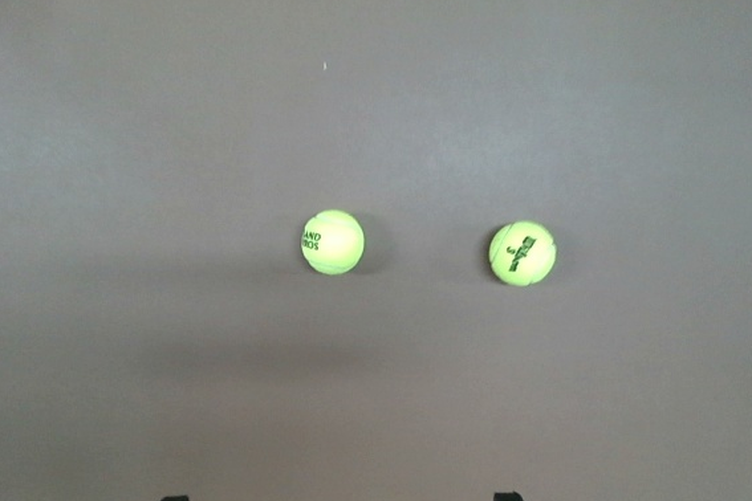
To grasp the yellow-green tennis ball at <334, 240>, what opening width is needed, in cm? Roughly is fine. about 7 centimeters
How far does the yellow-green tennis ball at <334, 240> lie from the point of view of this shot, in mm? about 524 millimeters
